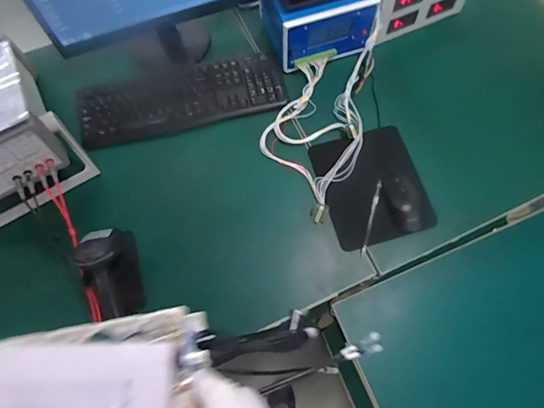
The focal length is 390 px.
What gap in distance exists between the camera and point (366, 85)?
0.857 meters

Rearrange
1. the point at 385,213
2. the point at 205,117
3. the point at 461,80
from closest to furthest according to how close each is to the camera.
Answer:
the point at 385,213
the point at 205,117
the point at 461,80

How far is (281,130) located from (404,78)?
0.352 m

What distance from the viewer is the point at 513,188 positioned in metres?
0.821

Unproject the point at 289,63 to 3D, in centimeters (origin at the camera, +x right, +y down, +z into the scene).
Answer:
(3.9, -30.2, 84.3)

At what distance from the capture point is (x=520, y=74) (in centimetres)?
92.6

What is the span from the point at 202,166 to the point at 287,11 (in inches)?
13.65

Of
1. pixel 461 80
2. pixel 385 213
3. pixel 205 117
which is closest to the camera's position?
pixel 385 213

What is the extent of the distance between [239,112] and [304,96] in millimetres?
146

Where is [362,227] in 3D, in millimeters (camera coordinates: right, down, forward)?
(173, 45, 740)

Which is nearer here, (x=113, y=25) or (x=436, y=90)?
(x=113, y=25)

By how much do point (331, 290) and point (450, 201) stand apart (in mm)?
293

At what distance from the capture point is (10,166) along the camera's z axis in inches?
26.48

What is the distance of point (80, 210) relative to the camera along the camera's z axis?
78.6cm

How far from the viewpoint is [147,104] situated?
851 mm

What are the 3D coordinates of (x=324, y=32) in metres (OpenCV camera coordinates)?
(0.109, -0.354, 0.806)

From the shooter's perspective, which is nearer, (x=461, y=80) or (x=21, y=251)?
(x=21, y=251)

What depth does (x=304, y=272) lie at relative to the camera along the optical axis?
738 millimetres

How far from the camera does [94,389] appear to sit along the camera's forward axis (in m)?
0.337

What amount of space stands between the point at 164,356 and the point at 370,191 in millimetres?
535

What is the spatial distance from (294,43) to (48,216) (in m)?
0.585

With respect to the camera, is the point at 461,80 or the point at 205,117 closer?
the point at 205,117

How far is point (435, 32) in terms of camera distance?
3.027 feet
